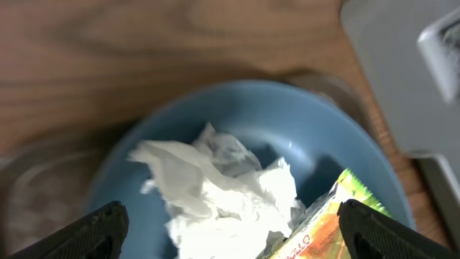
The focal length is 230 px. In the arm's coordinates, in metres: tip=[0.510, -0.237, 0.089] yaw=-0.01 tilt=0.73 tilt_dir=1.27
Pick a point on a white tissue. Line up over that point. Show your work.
White tissue: pixel (228, 204)
Going straight down, the gripper lands at: (212, 205)
Error right in the picture ≈ 0.010 m
Error up in the picture ≈ 0.000 m
Picture right, in the arm's axes = (cos(yaw), sin(yaw)) = (cos(-0.01), sin(-0.01)) = (1.000, -0.010)
Picture up, in the arm's axes = (-sin(yaw), cos(yaw)) = (0.010, 1.000)
Move = error right * picture right + error up * picture up = 0.010 * (1.000, -0.010) + 0.000 * (0.010, 1.000) = (0.010, 0.000) m
Goal = tip + move = (0.510, -0.237) + (0.010, 0.000) = (0.520, -0.237) m
Distance to move = sqrt(0.010^2 + 0.000^2) = 0.010 m
Lined up already (within 0.02 m)? 0.010 < 0.02, so yes
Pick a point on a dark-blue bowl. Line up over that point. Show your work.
Dark-blue bowl: pixel (284, 123)
Going straight down, the gripper lands at: (212, 205)
Error right in the picture ≈ 0.054 m
Error up in the picture ≈ 0.057 m
Picture right, in the arm's axes = (cos(yaw), sin(yaw)) = (cos(-0.01), sin(-0.01)) = (1.000, -0.010)
Picture up, in the arm's axes = (-sin(yaw), cos(yaw)) = (0.010, 1.000)
Move = error right * picture right + error up * picture up = 0.054 * (1.000, -0.010) + 0.057 * (0.010, 1.000) = (0.055, 0.056) m
Goal = tip + move = (0.510, -0.237) + (0.055, 0.056) = (0.565, -0.181) m
Distance to move = sqrt(0.055^2 + 0.056^2) = 0.078 m
Lined up already (within 0.02 m)? 0.078 >= 0.02, so no
